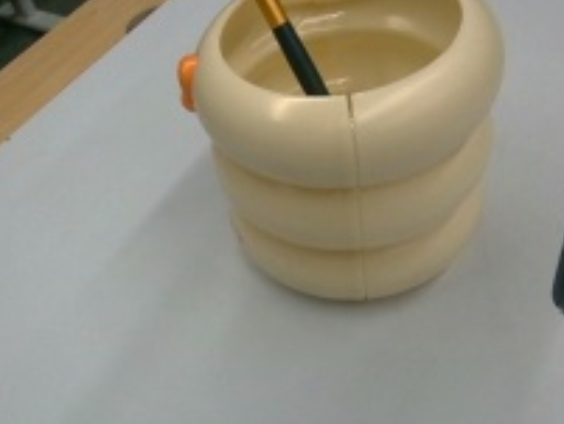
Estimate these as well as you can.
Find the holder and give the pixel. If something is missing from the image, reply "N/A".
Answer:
x=357, y=138
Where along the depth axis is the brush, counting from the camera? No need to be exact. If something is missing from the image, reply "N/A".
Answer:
219 mm
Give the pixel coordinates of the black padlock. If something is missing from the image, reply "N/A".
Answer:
N/A
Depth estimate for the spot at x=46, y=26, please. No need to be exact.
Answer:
1642 mm
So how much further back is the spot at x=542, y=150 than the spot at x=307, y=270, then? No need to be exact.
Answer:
60 mm
